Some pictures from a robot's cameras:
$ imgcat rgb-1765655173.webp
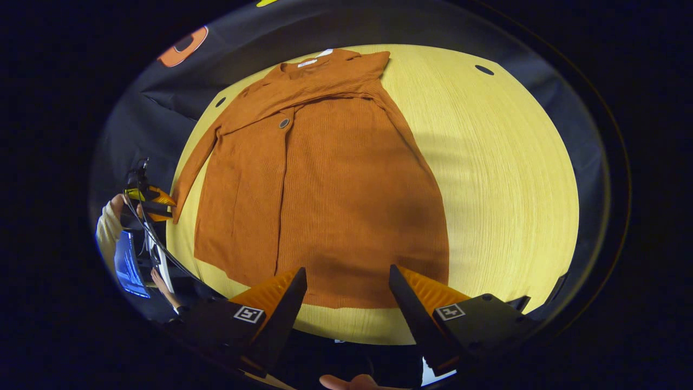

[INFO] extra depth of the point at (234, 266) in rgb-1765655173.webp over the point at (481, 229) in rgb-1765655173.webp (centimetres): 6.2
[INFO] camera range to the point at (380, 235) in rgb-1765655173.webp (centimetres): 18.8
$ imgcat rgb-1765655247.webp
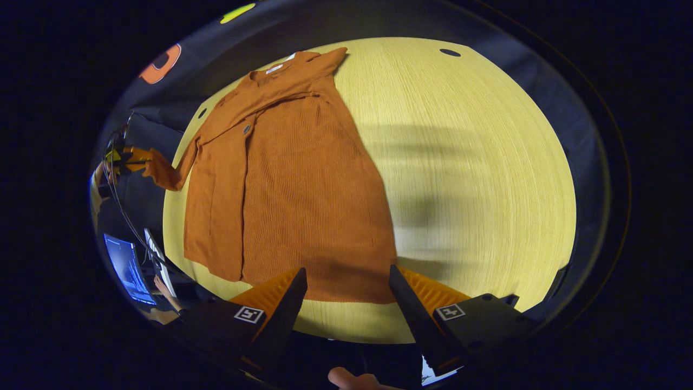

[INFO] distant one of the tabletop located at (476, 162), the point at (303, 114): point at (303, 114)
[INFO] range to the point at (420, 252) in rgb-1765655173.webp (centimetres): 17.2
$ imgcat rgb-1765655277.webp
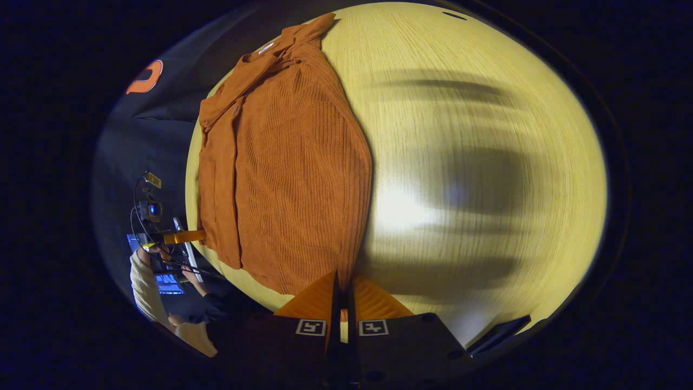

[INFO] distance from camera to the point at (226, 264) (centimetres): 24.8
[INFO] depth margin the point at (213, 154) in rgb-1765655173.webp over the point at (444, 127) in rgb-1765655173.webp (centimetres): 10.0
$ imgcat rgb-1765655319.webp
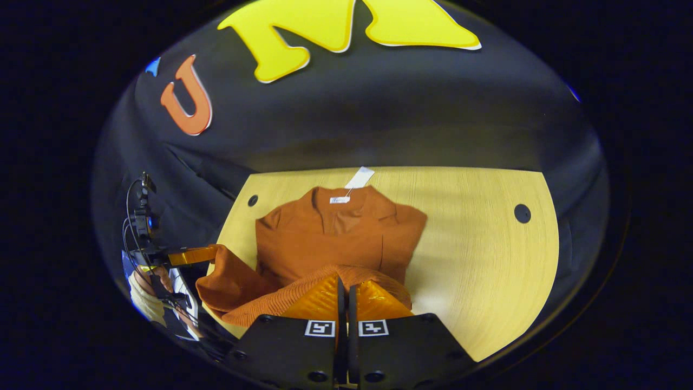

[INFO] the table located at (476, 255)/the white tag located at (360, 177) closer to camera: table
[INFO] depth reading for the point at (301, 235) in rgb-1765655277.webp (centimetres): 15.8
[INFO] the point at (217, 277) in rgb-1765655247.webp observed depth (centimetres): 23.5
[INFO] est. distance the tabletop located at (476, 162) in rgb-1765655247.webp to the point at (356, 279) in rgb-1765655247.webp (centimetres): 20.7
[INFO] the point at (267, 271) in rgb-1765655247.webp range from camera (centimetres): 20.0
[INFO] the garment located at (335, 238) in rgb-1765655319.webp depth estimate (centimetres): 38.8
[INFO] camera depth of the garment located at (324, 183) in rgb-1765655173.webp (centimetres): 21.9
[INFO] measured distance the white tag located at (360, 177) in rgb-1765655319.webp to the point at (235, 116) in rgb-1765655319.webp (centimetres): 38.6
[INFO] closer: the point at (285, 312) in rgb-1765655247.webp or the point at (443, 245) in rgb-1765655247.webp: point at (285, 312) in rgb-1765655247.webp
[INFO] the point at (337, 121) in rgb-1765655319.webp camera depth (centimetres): 30.3
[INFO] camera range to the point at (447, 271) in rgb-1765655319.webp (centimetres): 27.9
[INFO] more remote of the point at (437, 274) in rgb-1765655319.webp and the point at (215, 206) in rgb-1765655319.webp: point at (215, 206) in rgb-1765655319.webp
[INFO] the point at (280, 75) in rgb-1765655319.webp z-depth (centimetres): 19.9
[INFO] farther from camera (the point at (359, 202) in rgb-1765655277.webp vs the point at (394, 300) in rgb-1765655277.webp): point at (359, 202) in rgb-1765655277.webp
